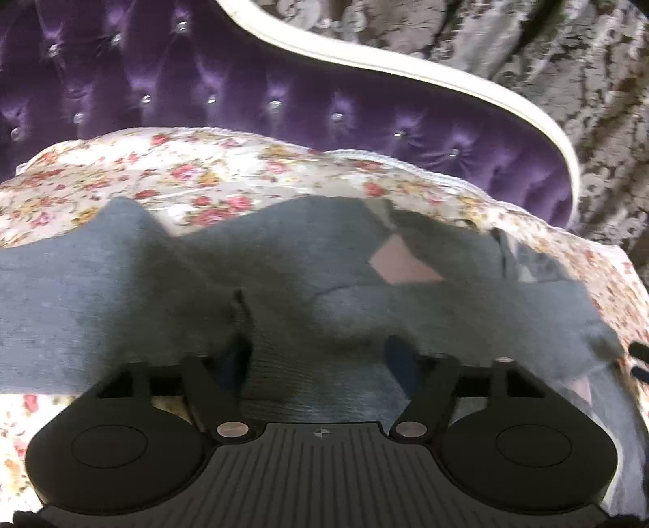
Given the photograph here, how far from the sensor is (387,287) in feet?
0.653

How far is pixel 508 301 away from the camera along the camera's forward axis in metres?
0.227

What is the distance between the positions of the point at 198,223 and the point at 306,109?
0.261 m

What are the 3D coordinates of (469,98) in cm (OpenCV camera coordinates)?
(23.3, -27.0, 37.3)

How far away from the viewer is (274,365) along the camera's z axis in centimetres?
13.5

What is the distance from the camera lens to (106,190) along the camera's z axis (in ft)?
0.701

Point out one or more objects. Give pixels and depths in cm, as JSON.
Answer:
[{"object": "purple tufted headboard", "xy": [162, 81], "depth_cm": 30.6}, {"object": "floral bedspread", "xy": [195, 171], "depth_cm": 26.2}, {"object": "grey knit garment", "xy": [203, 280], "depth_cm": 15.6}]

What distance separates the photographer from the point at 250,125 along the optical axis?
377 mm

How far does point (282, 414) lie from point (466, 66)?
20.49 inches

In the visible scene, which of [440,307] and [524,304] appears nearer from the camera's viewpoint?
[440,307]

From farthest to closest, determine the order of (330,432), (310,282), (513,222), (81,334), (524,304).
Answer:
1. (513,222)
2. (524,304)
3. (310,282)
4. (81,334)
5. (330,432)

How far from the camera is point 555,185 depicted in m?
0.443

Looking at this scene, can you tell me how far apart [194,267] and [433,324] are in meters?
0.150

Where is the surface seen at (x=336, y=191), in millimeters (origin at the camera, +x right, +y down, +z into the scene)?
(16, -80, 296)

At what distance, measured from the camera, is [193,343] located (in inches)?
5.22

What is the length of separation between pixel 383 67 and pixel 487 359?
1.317 ft

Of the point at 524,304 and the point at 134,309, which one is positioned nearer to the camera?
the point at 134,309

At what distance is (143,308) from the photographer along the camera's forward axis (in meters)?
0.135
